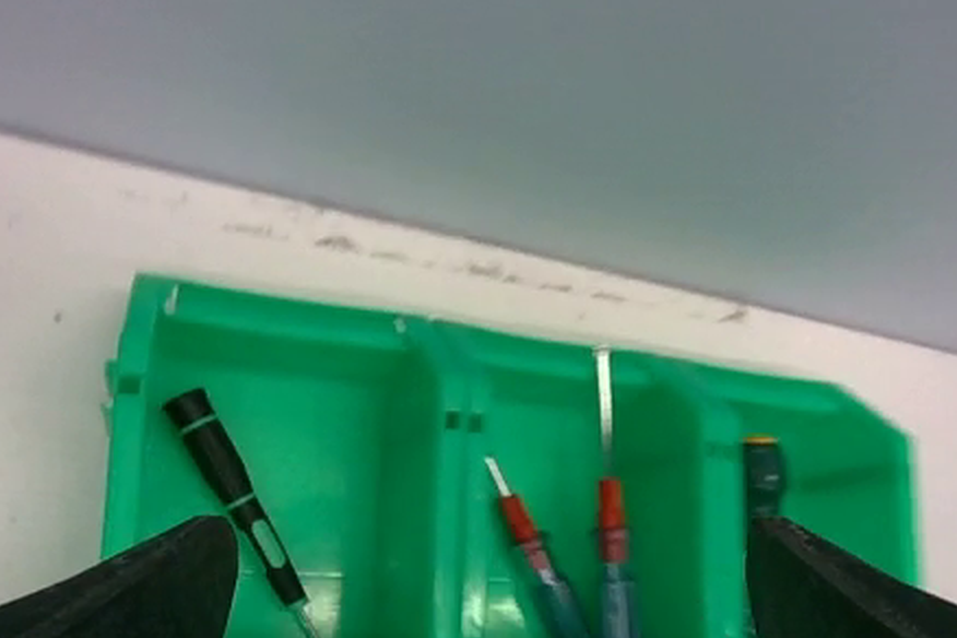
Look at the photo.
**Is it true that advancing the gripper 27 centimetres would make its fingertips undershoot the red precision screwdriver seen at <556, 604>? Reply YES or NO.**
NO

**Is the red precision screwdriver seen at <556, 604> right or left of the gripper's fingertips from this viewpoint?**
Right

